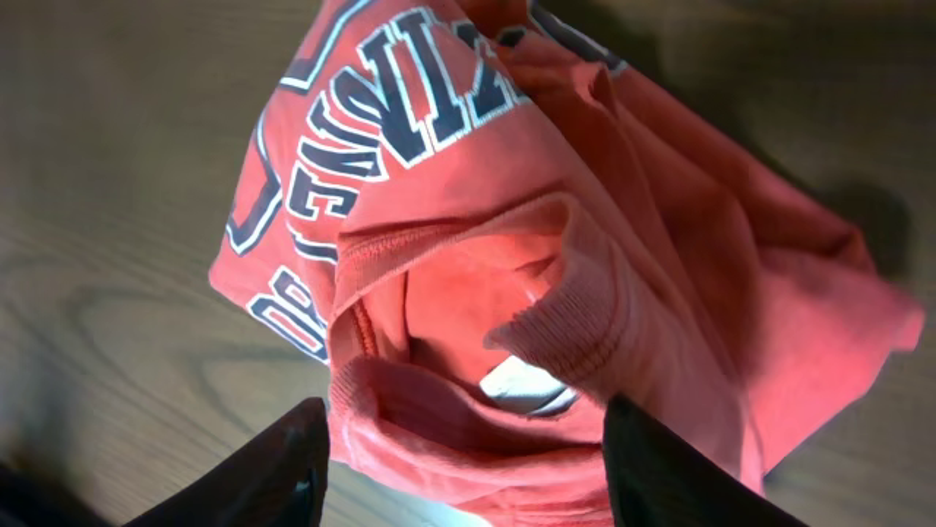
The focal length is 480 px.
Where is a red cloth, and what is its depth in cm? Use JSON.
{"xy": [579, 239], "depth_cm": 11.0}
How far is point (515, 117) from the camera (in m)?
0.125
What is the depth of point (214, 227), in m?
0.265
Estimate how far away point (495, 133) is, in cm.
12.3
